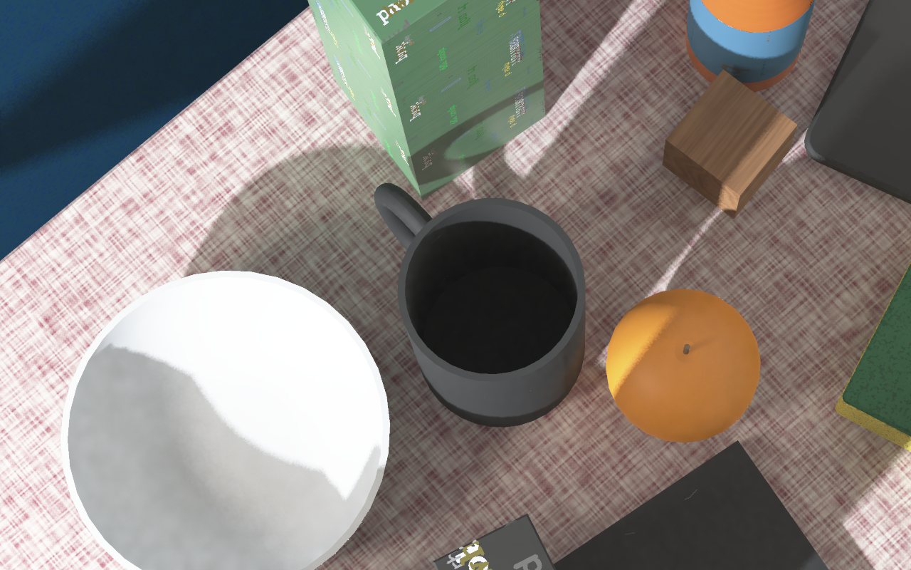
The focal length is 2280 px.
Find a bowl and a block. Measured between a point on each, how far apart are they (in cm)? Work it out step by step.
Bowl: pixel (225, 428), depth: about 102.1 cm
Block: pixel (728, 144), depth: about 99.9 cm
Gap across the image: about 25.5 cm
Depth gap = 102.1 - 99.9 = 2.2 cm
Straight-line distance = sqrt(gap across the image^2 + depth gap^2) = sqrt(25.5^2 + 2.2^2) = 25.6 cm
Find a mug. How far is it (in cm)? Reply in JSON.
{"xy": [490, 305], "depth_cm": 102.7}
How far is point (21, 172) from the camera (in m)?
1.758
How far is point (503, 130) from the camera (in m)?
1.026
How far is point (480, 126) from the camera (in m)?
0.998
